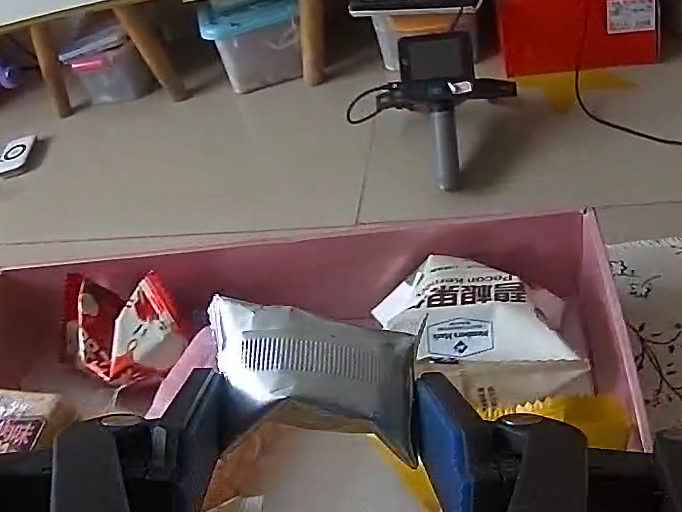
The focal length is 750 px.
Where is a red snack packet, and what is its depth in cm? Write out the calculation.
Location: (149, 332)
Edges: (116, 382), (173, 299)
Apparent size = √((173 − 116)² + (382 − 299)²) = 101 px
Actual size ≈ 3.9 cm
Distance = focal length × actual size / apparent size = 750 × 3.9 / 101 = 29.0 cm
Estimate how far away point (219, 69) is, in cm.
118.6
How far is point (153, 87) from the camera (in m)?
1.208
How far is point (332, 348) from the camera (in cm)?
13.8
